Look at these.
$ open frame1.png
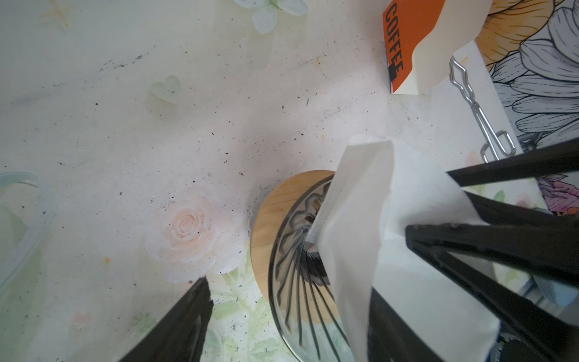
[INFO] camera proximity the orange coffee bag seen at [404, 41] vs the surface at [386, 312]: The surface at [386, 312].
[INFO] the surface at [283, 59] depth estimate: 0.288 meters.
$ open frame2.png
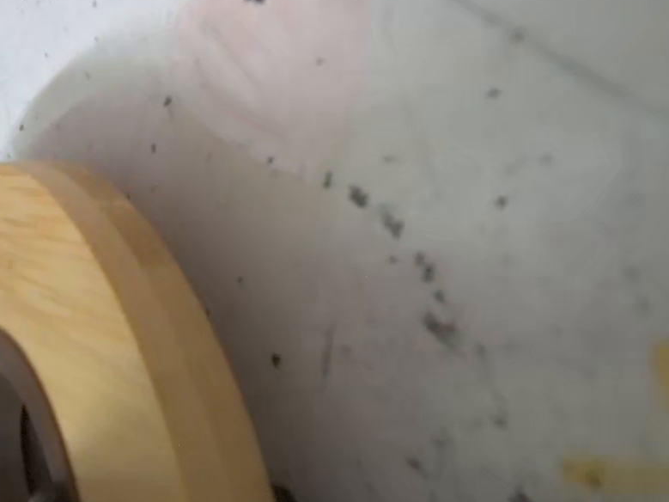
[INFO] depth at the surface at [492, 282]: 0.075 meters.
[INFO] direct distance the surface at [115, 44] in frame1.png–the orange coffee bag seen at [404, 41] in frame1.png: 0.372 meters.
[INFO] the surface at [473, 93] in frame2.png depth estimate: 0.071 meters.
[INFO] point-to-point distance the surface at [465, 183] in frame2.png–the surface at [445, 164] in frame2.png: 0.003 meters.
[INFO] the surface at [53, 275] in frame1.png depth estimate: 0.215 meters.
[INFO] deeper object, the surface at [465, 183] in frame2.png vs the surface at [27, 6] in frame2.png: The surface at [27, 6] in frame2.png.
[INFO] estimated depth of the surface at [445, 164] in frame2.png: 0.074 meters.
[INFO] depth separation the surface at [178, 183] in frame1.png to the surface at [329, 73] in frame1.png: 0.055 meters.
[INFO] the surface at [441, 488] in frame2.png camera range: 0.085 meters.
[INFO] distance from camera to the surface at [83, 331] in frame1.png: 0.218 meters.
